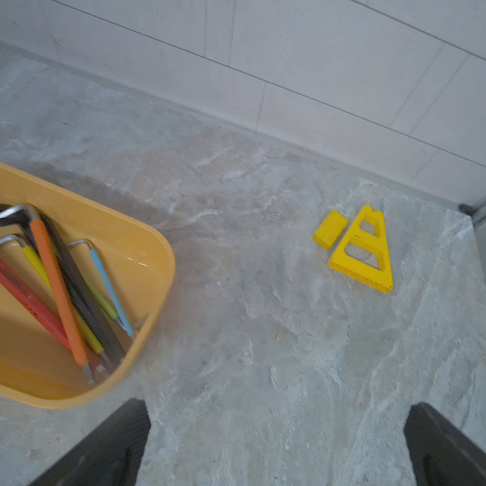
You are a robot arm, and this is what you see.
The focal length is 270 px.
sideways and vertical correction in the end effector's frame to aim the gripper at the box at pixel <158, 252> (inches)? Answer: Aligning the claw with the box at pixel <158, 252> in the tool frame takes 5.4 inches left and 1.9 inches down.
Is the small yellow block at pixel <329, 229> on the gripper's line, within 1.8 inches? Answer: Nope.
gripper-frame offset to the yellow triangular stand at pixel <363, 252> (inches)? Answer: Move 5.2 inches right, 4.0 inches down and 12.8 inches forward.
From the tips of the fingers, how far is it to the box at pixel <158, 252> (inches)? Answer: The gap is 10.1 inches.
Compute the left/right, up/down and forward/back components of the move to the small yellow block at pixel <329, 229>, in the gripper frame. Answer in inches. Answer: In gripper coordinates, the offset from the fingertips to the small yellow block at pixel <329, 229> is 3.0 inches right, 2.7 inches down and 12.9 inches forward.
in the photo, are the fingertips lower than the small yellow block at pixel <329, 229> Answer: Yep.
